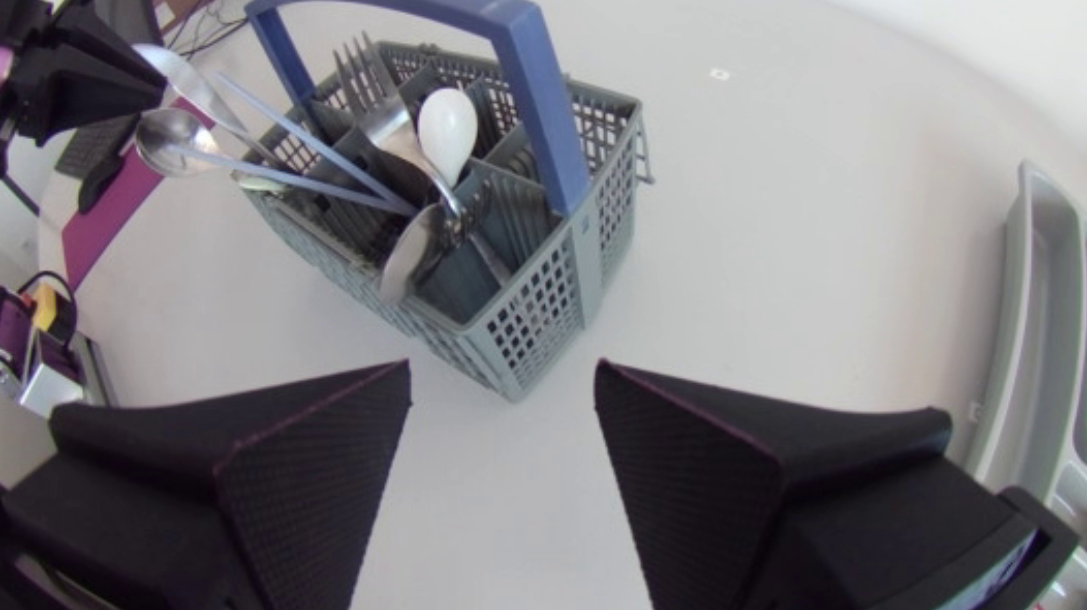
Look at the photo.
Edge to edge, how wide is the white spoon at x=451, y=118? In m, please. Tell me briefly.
A grasp on the white spoon at x=451, y=118 requires a jaw opening of about 0.030 m.

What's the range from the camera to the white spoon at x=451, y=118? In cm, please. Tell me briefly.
Relative to the camera, the white spoon at x=451, y=118 sits at a depth of 21.5 cm.

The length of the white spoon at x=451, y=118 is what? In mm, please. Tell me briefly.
Physically, the white spoon at x=451, y=118 is about 47 mm in length.

